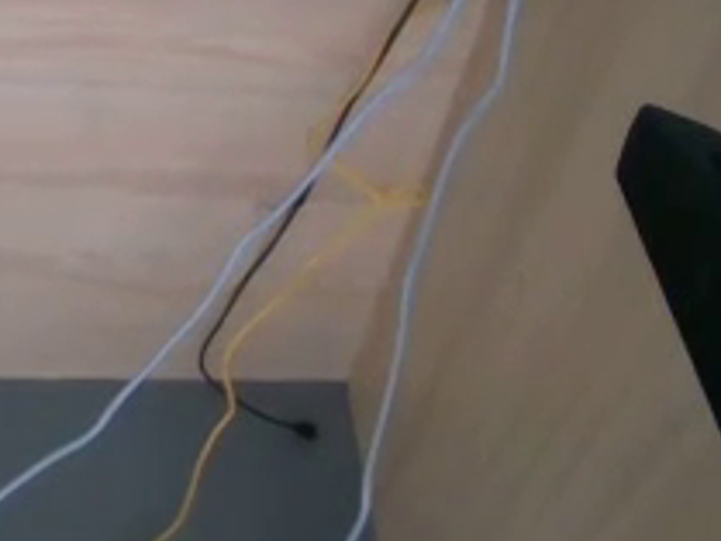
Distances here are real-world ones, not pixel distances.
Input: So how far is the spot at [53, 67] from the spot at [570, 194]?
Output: Best guess: 39.7 centimetres.
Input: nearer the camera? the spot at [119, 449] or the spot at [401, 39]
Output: It's the spot at [401, 39].
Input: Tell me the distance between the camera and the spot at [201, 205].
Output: Depth: 102.2 centimetres.
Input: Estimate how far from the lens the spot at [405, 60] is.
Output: The spot at [405, 60] sits about 90.0 centimetres away.
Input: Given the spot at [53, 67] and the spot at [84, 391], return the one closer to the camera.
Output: The spot at [53, 67] is closest.
